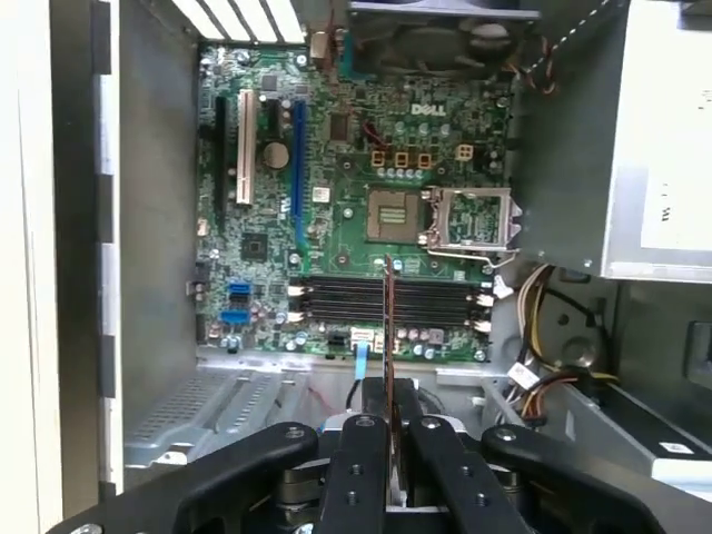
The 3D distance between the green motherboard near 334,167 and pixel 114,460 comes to 24.3 cm.
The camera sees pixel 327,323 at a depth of 36.4 cm.
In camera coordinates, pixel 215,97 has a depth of 33.7 cm.
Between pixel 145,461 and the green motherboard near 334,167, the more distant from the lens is the green motherboard near 334,167.
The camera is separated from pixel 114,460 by 21.8 cm.
